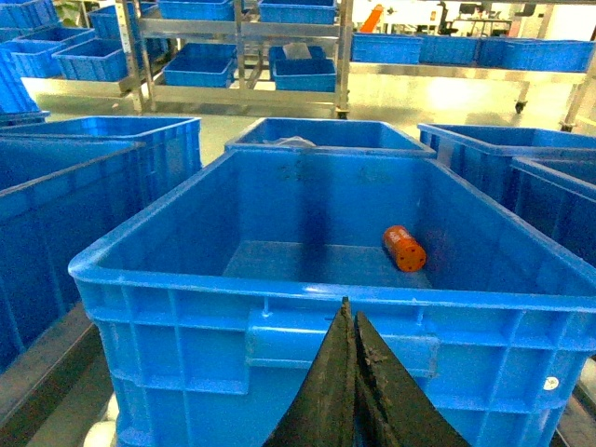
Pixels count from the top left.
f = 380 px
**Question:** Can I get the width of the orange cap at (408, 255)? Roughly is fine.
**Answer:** 4 cm, roughly.

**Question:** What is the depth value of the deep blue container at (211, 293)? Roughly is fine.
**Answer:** 20 cm from the camera.

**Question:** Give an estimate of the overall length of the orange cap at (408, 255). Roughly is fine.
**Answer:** I'd guess 8 cm.

